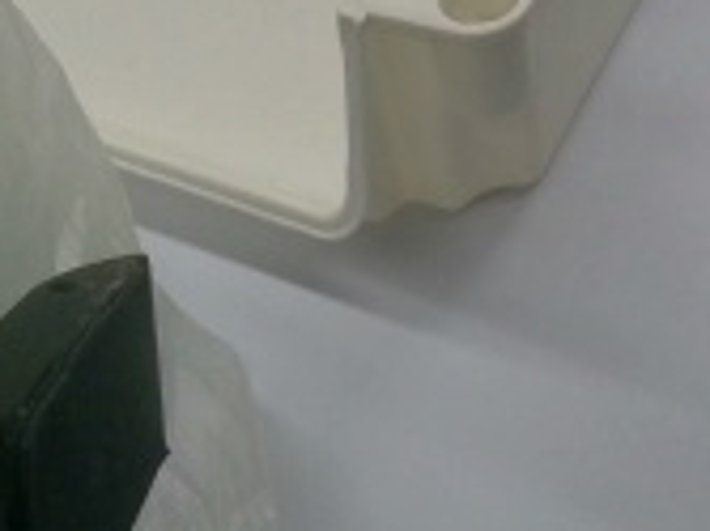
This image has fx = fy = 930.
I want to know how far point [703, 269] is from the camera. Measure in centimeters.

Estimated at 22.3 centimeters.

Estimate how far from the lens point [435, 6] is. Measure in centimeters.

I'd estimate 17.6 centimeters.

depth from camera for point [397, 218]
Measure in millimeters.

Close to 251 millimeters.

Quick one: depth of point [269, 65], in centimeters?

I'd say 29.7 centimeters.

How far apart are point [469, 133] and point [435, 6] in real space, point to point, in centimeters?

It comes to 3.5 centimeters.

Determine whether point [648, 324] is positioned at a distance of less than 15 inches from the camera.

yes

